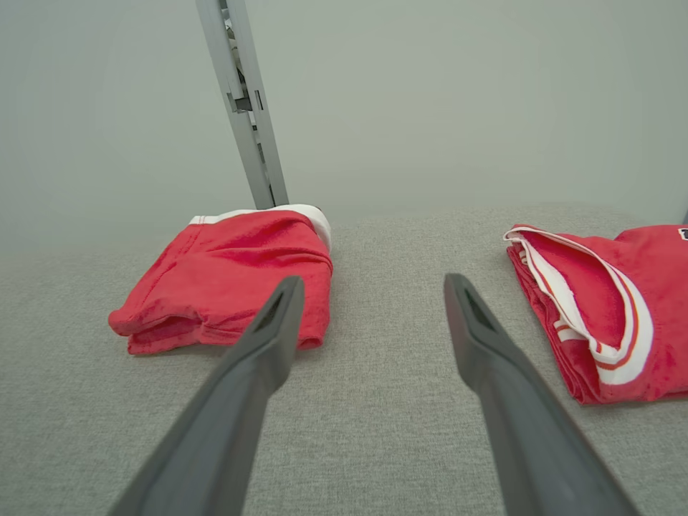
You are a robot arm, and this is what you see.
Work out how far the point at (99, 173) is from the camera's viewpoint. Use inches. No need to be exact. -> 31
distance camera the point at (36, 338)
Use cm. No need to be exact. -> 32
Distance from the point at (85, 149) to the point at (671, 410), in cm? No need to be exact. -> 98
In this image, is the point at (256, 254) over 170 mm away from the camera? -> yes
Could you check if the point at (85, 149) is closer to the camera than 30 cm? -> no
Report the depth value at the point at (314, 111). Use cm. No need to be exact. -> 69
